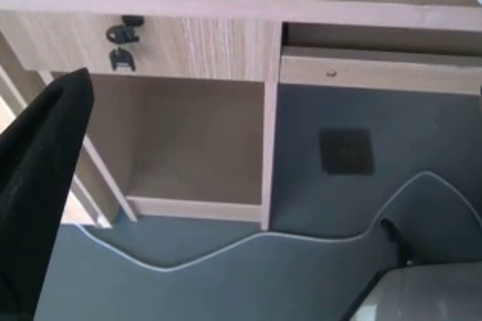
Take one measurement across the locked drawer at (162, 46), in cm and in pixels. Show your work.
Physical span ≈ 27.6 cm
Edge pixels: (8, 40), (279, 51)
Apparent span = √((279 − 8)² + (51 − 40)²) = 271 px
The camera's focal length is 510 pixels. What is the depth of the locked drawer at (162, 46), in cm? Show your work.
Depth = focal length × physical span ÷ apparent span = 510 × 27.6 ÷ 271 = 51.9 cm
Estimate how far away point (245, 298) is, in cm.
94.3
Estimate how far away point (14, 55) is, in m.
0.577
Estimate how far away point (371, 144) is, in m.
1.110
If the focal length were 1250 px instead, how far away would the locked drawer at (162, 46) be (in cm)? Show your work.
Depth = focal length × physical span ÷ apparent span = 1250 × 27.6 ÷ 271 = 127.3 cm
